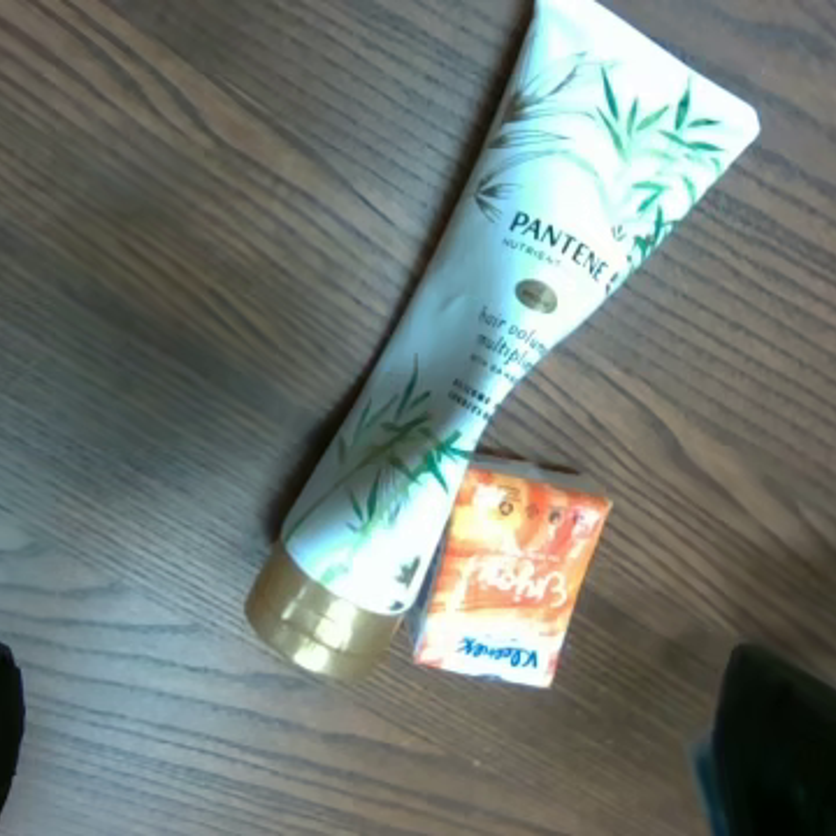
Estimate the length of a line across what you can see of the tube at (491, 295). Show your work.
True span ≈ 21.0 cm
Edge pixels: (262, 634), (658, 50)
Apparent span = √((658 − 262)² + (634 − 50)²) = 706 px
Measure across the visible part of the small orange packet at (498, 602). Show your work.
True span ≈ 7.7 cm
Edge pixels: (474, 675), (544, 470)
Apparent span = √((544 − 474)² + (675 − 470)²) = 217 px
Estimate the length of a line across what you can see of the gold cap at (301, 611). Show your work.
True span ≈ 4.5 cm
Edge pixels: (256, 585), (380, 659)
Apparent span = √((380 − 256)² + (659 − 585)²) = 144 px
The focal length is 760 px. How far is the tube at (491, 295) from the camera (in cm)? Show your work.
Depth = focal length × true span ÷ apparent span = 760 × 21.0 ÷ 706 = 22.6 cm
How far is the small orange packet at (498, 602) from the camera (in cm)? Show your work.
Depth = focal length × true span ÷ apparent span = 760 × 7.7 ÷ 217 = 27.0 cm
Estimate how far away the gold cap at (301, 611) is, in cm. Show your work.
Depth = focal length × true span ÷ apparent span = 760 × 4.5 ÷ 144 = 23.8 cm
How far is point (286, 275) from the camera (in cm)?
24.4
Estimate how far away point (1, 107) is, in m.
0.221
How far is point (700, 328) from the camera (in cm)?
26.3
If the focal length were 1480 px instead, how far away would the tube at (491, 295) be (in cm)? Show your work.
Depth = focal length × true span ÷ apparent span = 1480 × 21.0 ÷ 706 = 44.0 cm
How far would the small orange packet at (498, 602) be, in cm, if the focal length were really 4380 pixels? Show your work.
Depth = focal length × true span ÷ apparent span = 4380 × 7.7 ÷ 217 = 155.4 cm
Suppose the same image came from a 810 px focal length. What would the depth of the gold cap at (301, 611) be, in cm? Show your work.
Depth = focal length × true span ÷ apparent span = 810 × 4.5 ÷ 144 = 25.3 cm
